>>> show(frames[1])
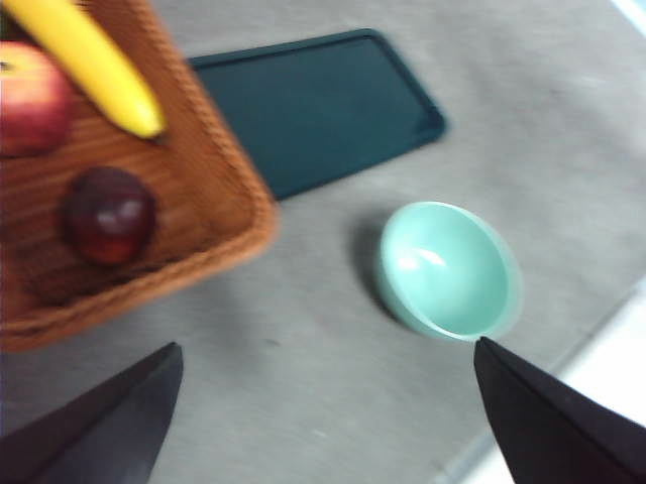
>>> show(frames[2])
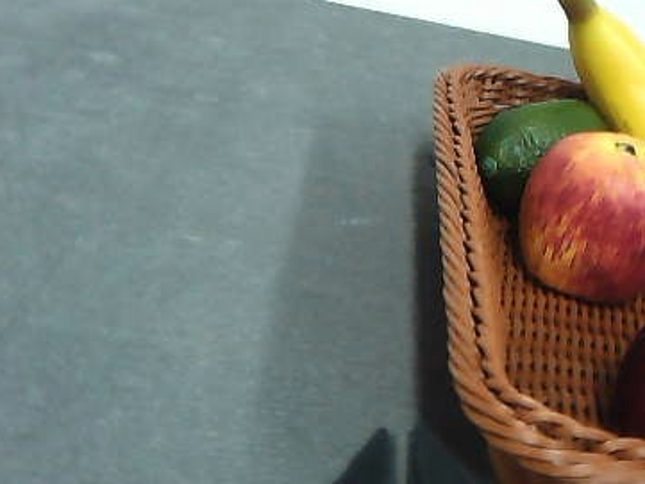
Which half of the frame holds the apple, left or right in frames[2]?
right
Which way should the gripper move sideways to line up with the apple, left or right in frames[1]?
left
